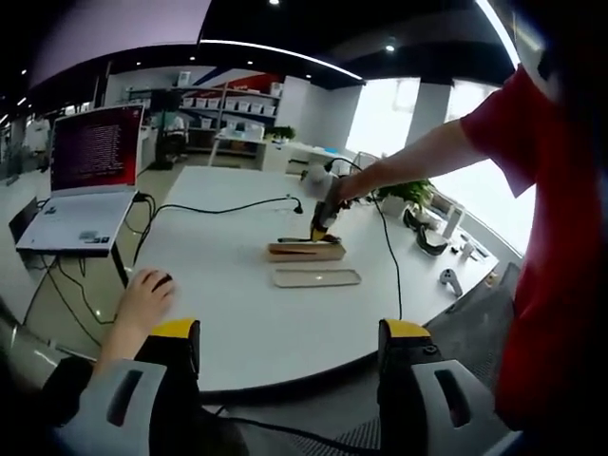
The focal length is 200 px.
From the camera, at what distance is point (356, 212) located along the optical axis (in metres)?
0.996

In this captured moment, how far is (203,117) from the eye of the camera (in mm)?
4785

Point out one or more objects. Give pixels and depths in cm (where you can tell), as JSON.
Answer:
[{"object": "open laptop", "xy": [81, 185]}, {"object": "black mouse", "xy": [161, 282], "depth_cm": 31.6}, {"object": "red-shirted person", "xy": [562, 228]}, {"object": "lid", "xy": [316, 277], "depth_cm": 49.6}, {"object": "case", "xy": [306, 251], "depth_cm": 56.7}]

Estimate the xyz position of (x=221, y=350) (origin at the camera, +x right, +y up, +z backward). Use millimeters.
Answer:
(-124, -201, -274)

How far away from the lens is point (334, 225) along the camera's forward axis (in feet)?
2.600

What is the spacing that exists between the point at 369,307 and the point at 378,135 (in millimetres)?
3961

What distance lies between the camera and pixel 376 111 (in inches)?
136.79

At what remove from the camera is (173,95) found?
2.958 meters

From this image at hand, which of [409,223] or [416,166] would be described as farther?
[409,223]

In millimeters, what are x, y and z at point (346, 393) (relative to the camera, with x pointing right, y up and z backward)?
(88, -292, -259)

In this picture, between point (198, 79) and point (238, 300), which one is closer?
point (238, 300)

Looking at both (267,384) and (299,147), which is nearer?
(267,384)

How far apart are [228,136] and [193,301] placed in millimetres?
3372

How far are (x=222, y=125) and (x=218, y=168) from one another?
5040 mm

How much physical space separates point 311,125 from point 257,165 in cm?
318.0

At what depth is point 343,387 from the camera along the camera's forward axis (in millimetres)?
271

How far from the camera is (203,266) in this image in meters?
0.431

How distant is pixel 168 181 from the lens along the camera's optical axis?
9.355 ft
